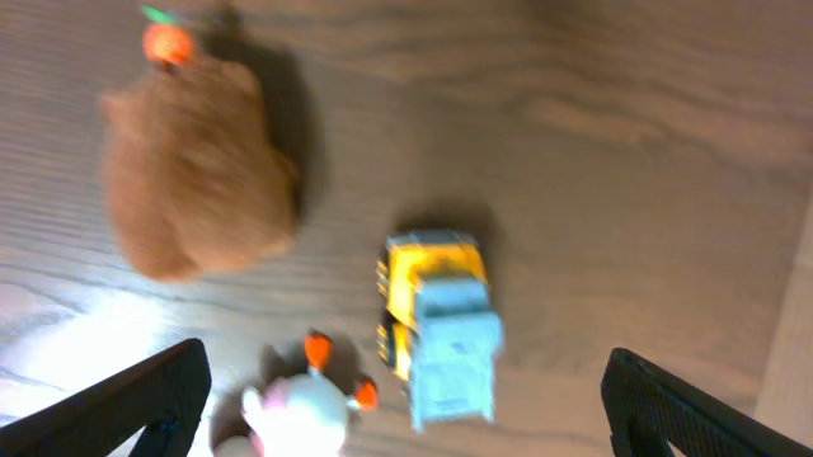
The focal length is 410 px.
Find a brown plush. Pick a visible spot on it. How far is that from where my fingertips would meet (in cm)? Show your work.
Where the fingertips would meet: at (401, 378), depth ≈ 9.5 cm
Brown plush: at (198, 177), depth ≈ 18.1 cm
Ahead = object depth - fingertip depth = 18.1 - 9.5 = 8.6 cm
Right of the fingertips ≈ -9.0 cm
Down from the fingertips ≈ -5.7 cm
Distance = √(ahead² + right² + down²) = √(8.6² + (-9.0)² + (-5.7)²) = 13.7 cm
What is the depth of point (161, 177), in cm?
17.5
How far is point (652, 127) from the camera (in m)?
0.306
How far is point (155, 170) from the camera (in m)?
0.174
